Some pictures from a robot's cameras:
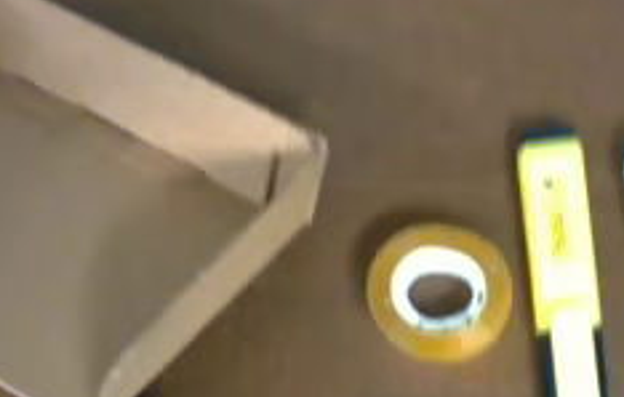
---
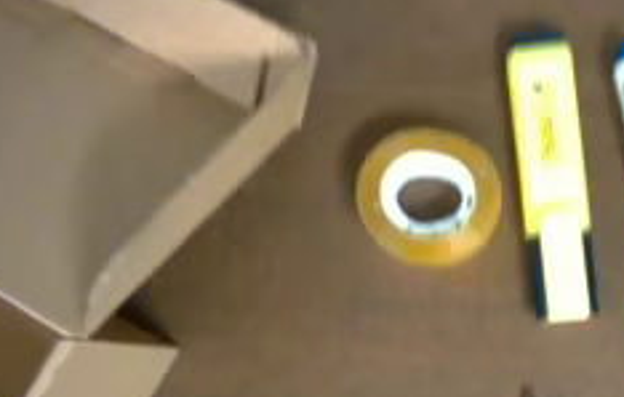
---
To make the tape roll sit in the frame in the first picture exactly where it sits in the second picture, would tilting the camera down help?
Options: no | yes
yes
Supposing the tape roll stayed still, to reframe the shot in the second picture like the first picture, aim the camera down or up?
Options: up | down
up
